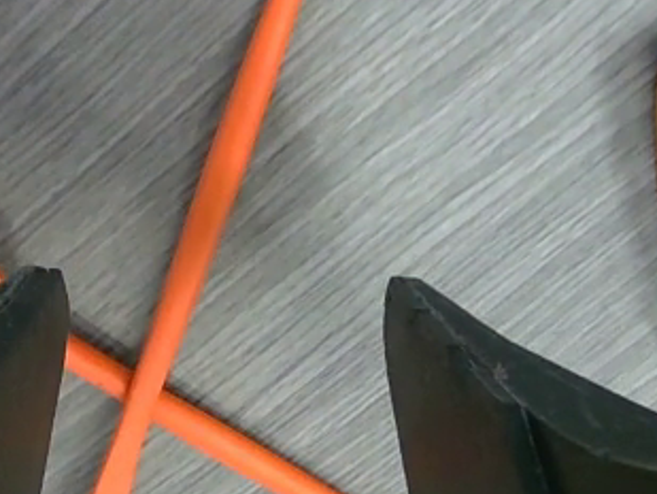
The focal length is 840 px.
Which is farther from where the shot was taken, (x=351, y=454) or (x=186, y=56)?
(x=351, y=454)

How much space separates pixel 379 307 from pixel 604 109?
0.223 feet

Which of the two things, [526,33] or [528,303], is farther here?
[528,303]

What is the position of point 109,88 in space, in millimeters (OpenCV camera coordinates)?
(-46, -33, 170)

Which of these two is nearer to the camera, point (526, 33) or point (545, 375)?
point (545, 375)

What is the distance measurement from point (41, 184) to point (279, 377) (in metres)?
0.073

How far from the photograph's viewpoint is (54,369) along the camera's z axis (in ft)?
0.453

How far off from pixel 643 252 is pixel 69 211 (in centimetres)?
13.6

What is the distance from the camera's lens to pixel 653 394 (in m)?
0.227

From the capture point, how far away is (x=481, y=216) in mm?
197

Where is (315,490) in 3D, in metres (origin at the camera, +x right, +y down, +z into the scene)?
(-0.004, 0.061, 0.215)

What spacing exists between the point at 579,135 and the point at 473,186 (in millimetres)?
26

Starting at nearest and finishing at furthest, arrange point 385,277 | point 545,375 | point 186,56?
1. point 545,375
2. point 186,56
3. point 385,277

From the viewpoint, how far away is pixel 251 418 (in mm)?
208

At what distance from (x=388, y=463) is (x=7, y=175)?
0.119m

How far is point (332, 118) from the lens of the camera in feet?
0.596

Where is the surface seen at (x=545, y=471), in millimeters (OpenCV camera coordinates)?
(19, 20, 78)

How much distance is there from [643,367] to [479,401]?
5.60 inches

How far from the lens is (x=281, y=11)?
0.166 m

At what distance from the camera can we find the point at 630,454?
0.219 ft

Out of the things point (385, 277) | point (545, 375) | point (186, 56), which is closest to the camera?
point (545, 375)

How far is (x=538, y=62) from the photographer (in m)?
0.185

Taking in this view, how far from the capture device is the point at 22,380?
11.7 centimetres
